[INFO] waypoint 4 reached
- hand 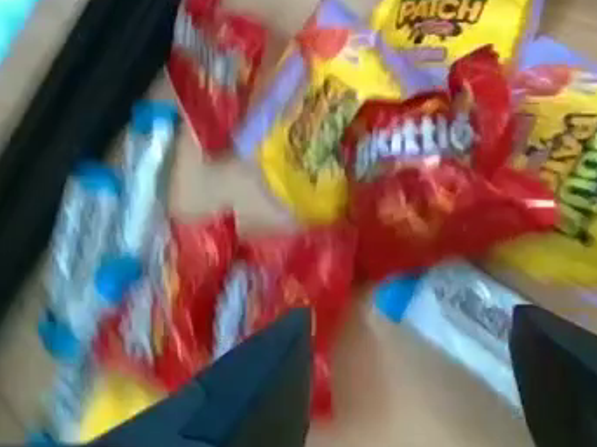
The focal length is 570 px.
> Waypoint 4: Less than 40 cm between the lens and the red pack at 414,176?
yes
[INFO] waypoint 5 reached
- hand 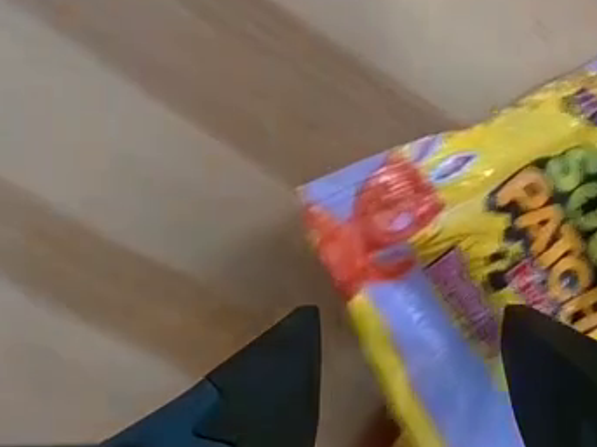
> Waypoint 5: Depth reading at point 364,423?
12.4 cm
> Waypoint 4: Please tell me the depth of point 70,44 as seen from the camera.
35.1 cm
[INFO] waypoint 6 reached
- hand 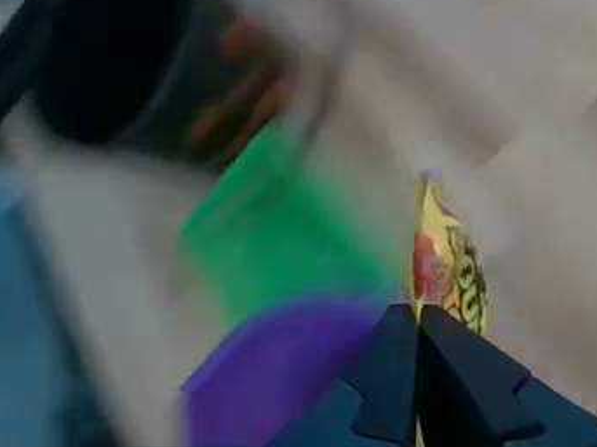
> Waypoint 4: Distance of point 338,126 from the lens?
23.1 cm
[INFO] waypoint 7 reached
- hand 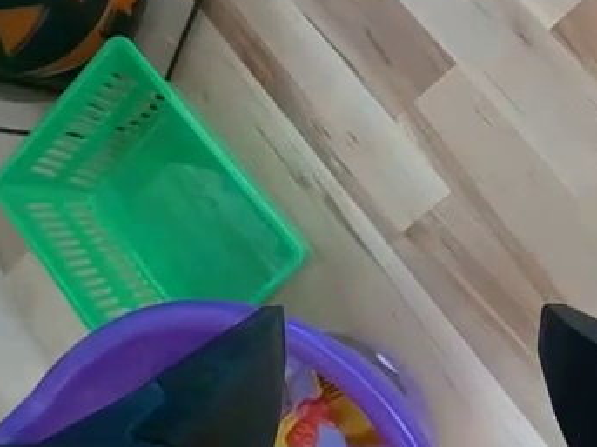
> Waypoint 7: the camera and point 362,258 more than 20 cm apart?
yes
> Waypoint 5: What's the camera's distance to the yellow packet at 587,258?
10.5 cm
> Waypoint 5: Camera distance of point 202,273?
11.6 cm
